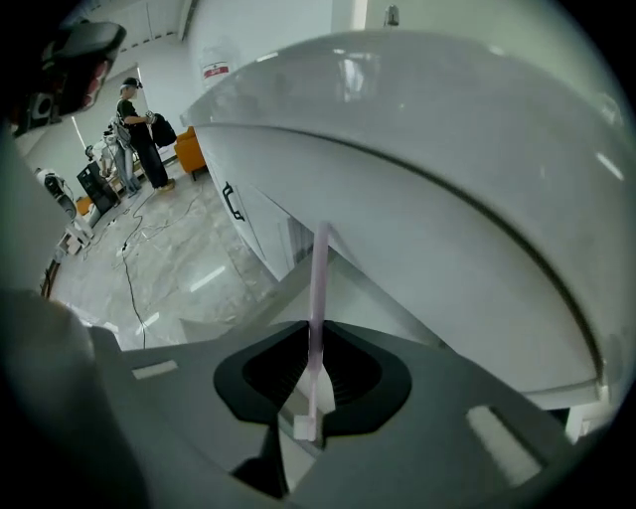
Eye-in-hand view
<question>which one is more distant the thin pink stick at x=318, y=283 or the surface at x=305, y=208</question>
<answer>the surface at x=305, y=208</answer>
<question>In three-dimensional space, how far apart are the thin pink stick at x=318, y=283 and the surface at x=380, y=325?</question>
<answer>approx. 16.1 cm</answer>
<question>The surface at x=390, y=312 and the surface at x=216, y=314: which of them is farther from the lens?</question>
<answer>the surface at x=216, y=314</answer>
<question>Judge whether the surface at x=285, y=291 lies more than 9.2 cm away from the camera.</question>
<answer>yep</answer>
<question>Is the surface at x=314, y=298 in excess of 8 cm from the lens?</question>
<answer>yep</answer>
<question>does the camera sit more than 50 cm from the surface at x=380, y=325</question>
<answer>nope</answer>
